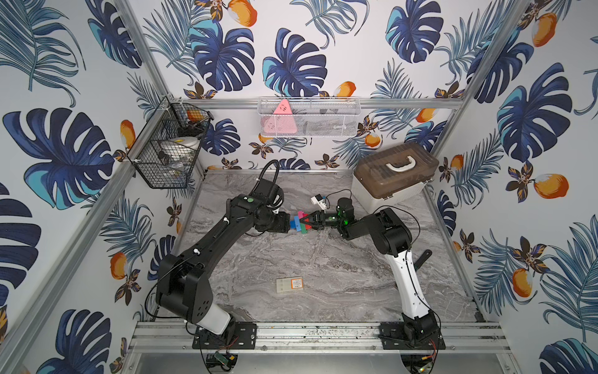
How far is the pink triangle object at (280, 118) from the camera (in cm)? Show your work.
Endpoints: (280, 103), (280, 133)
Real size ≈ 11.5 cm
Apparent size = 133 - 103 = 30 px
Focal length ≈ 230 px
Distance = focal length × real size / apparent size = 230 × 11.5 / 30 = 88.2 cm
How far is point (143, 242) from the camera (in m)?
0.822
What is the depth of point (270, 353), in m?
0.734
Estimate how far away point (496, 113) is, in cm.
80.4
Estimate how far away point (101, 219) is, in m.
0.595
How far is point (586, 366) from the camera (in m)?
0.535
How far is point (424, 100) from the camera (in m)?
0.964
